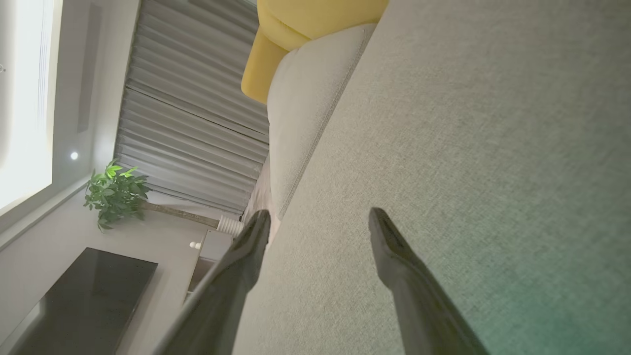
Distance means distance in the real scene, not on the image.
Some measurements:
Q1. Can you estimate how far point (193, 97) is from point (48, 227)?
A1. 2259 millimetres

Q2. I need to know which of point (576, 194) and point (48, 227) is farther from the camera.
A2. Point (48, 227)

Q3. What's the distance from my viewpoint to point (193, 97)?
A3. 3323 millimetres

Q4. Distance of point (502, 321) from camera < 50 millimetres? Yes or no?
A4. No

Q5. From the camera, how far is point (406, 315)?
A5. 66 millimetres

